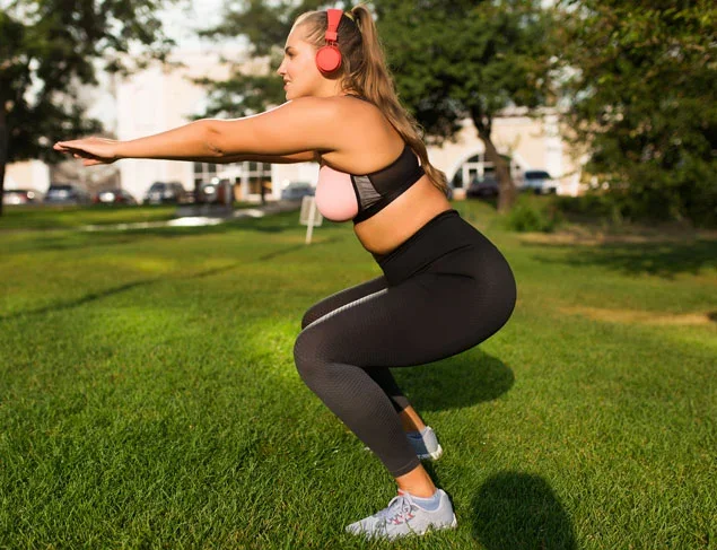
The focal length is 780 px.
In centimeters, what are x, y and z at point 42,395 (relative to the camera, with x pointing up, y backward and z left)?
(-70, -454, 184)

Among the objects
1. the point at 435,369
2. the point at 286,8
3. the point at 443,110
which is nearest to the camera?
the point at 435,369

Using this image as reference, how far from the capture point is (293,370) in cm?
521

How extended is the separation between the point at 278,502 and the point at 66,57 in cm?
3041

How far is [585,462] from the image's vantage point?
362 centimetres

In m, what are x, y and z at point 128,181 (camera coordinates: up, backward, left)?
(8.42, -70.06, 20.68)

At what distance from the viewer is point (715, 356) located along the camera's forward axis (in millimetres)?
6414

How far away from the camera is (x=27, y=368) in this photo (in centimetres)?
525

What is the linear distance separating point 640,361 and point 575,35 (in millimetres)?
5234

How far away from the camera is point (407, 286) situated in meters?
2.70

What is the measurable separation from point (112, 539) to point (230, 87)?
40901 mm

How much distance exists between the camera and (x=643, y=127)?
45.3 ft

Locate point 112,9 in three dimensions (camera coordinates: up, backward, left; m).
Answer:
(9.61, -28.27, 8.92)

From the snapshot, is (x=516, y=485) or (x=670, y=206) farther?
(x=670, y=206)

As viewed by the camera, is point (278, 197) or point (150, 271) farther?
point (278, 197)

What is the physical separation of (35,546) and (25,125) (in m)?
38.7

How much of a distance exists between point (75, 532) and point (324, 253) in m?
14.2

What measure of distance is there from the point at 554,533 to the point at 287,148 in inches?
66.2

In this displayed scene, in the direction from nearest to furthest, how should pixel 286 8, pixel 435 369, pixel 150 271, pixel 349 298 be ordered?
1. pixel 349 298
2. pixel 435 369
3. pixel 150 271
4. pixel 286 8

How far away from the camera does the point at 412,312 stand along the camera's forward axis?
264cm

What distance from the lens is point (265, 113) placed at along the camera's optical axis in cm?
252

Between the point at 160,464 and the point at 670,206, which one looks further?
the point at 670,206

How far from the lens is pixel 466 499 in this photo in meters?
3.16
